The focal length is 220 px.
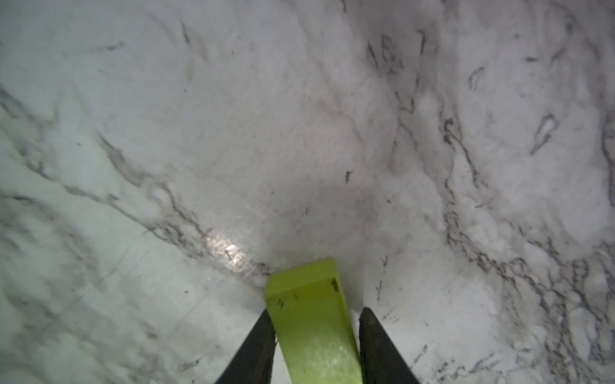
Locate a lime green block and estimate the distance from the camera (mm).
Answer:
[313, 316], 81 mm

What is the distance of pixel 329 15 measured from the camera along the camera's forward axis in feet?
0.257

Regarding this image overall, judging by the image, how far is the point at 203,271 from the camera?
0.094 meters

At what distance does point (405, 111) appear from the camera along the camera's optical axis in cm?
8.6

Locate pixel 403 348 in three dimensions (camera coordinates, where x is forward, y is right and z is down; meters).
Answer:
(0.107, 0.043, 0.070)

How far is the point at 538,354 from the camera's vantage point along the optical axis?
112 mm

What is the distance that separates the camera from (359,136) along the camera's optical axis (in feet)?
0.285

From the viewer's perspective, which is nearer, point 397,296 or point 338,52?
point 338,52

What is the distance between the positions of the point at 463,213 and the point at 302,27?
9.7 cm

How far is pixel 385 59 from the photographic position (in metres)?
0.082

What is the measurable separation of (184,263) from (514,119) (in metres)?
0.150

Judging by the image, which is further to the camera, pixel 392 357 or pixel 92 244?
pixel 92 244

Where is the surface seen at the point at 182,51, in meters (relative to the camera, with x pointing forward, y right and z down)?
(0.078, -0.049, -0.050)

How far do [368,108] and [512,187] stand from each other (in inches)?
2.84

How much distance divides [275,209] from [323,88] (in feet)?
0.162

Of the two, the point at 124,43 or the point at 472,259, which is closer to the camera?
the point at 124,43

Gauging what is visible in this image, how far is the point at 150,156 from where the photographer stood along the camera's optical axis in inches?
3.32

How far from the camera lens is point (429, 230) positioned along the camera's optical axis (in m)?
0.096
